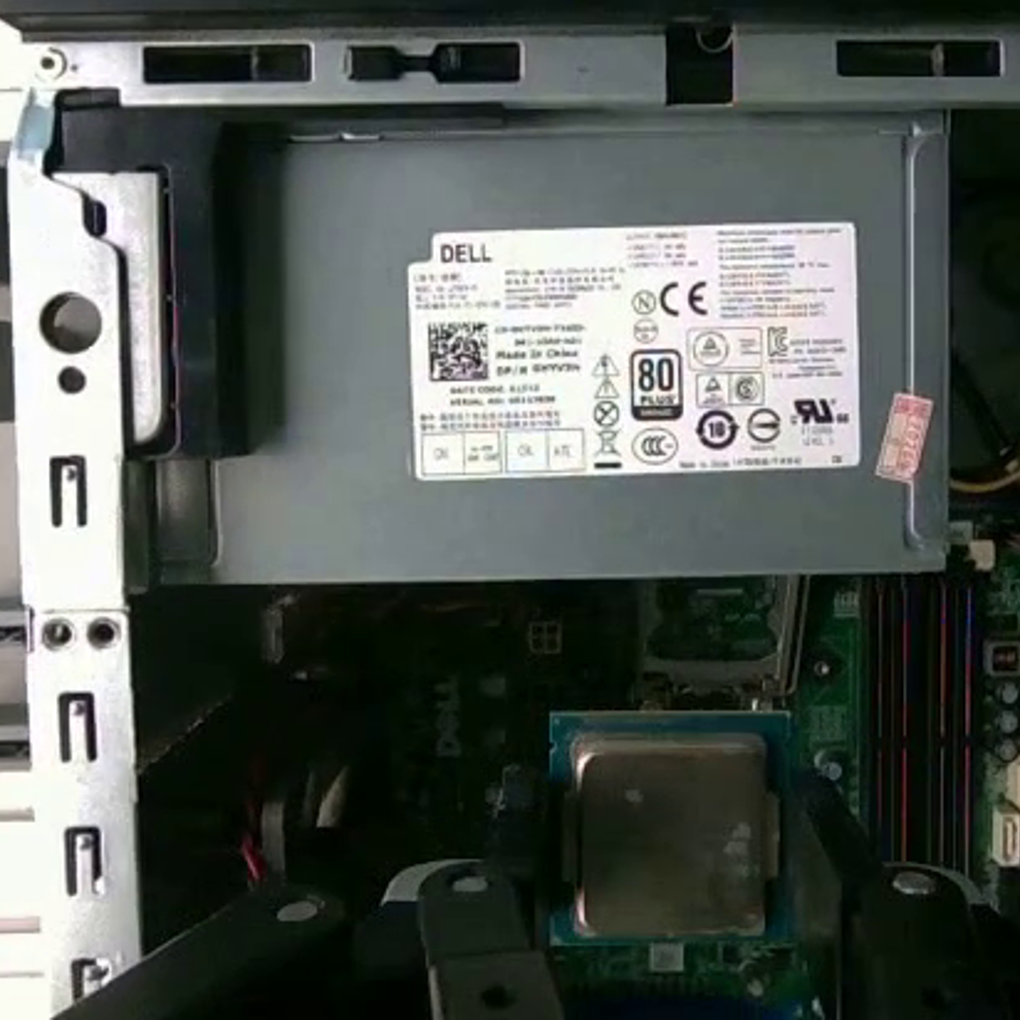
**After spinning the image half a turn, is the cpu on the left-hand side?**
Yes.

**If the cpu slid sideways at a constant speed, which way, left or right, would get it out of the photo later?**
Left.

